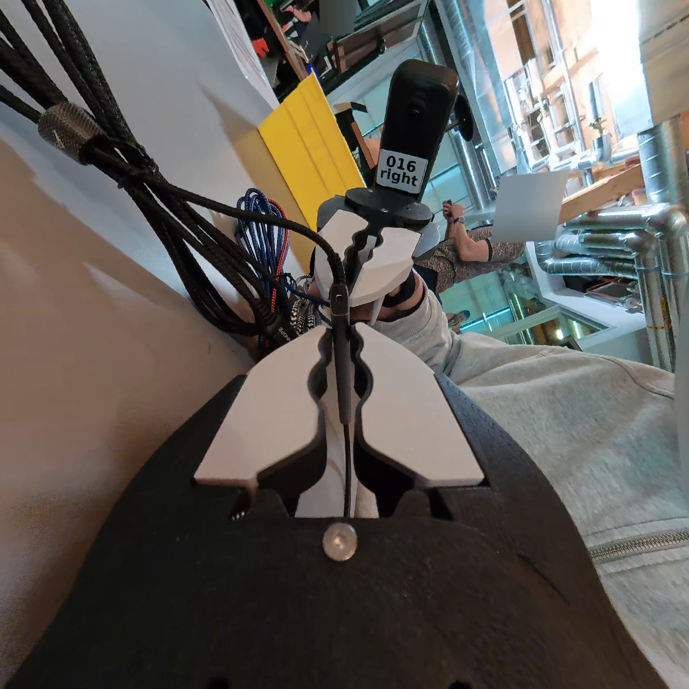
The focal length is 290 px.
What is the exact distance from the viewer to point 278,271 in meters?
0.222

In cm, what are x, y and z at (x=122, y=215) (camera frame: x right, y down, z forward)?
(-10.4, -6.1, 13.6)

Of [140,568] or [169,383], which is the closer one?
[140,568]

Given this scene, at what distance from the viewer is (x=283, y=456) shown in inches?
2.69

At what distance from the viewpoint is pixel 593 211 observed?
2.598 meters

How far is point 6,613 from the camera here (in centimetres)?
6.4

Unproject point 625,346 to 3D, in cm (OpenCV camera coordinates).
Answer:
(261.4, 2.2, 268.8)

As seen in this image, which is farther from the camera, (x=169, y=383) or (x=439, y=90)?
(x=439, y=90)

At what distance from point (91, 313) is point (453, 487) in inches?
5.14

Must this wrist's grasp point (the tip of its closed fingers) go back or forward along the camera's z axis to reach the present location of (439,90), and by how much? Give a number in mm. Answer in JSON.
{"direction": "forward", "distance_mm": 41}

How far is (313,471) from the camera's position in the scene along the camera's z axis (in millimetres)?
73

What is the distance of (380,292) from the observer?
166 mm

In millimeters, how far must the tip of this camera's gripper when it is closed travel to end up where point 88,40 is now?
218

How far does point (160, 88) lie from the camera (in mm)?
214

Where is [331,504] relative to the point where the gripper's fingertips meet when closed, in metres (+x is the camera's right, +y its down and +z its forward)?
(-0.008, 0.118, 0.053)

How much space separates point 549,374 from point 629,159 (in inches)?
130.30

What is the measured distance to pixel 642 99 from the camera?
73.04 inches

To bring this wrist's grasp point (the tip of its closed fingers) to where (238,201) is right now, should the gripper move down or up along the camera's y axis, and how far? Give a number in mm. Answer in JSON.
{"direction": "up", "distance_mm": 109}

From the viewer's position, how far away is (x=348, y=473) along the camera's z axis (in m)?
0.225

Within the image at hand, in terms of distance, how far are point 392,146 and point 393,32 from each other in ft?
3.956

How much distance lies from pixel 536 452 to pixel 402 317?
0.185m

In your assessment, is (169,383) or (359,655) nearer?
(359,655)

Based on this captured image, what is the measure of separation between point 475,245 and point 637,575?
1.627 m

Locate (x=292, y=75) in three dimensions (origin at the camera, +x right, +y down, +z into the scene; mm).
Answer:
(-528, -2719, 2926)

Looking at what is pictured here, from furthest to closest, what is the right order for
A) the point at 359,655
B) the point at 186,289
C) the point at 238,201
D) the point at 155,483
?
the point at 238,201
the point at 186,289
the point at 155,483
the point at 359,655

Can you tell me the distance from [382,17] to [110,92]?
1.238 meters

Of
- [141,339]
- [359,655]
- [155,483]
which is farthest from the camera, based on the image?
[141,339]
